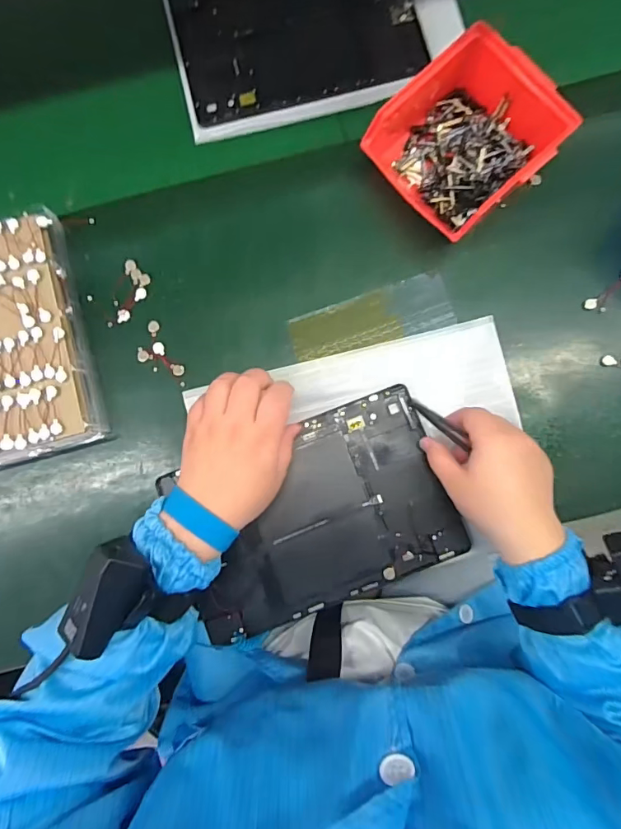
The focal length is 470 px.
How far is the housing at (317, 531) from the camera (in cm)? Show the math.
Opposite edges: (195, 607), (450, 499)
Real size ≈ 24.2 cm
Size in the image = √((450 − 195)² + (607 − 499)²) = 277 px
Distance from the camera = focal length × real size ÷ size in the image = 470 × 24.2 ÷ 277 = 41.1 cm
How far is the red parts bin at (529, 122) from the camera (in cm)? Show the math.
Opposite edges: (397, 193), (538, 66)
Real size ≈ 16.7 cm
Size in the image = √((538 − 397)² + (193 − 66)²) = 190 px
Distance from the camera = focal length × real size ÷ size in the image = 470 × 16.7 ÷ 190 = 41.3 cm
